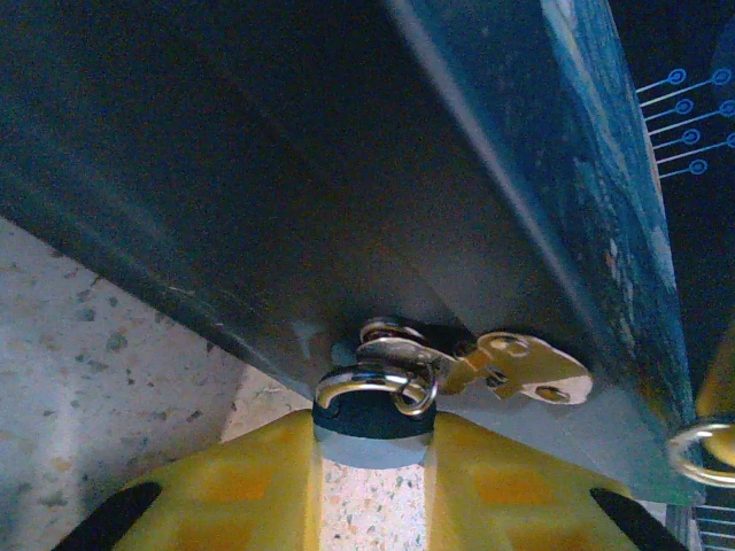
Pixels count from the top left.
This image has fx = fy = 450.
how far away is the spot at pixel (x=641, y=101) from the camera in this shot Roughly 54.9 cm.
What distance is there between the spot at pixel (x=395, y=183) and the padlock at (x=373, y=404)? Roughly 5.4 cm.
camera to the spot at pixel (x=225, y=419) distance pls Roughly 9.5 cm.
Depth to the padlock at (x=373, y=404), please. Roughly 8.4 cm.
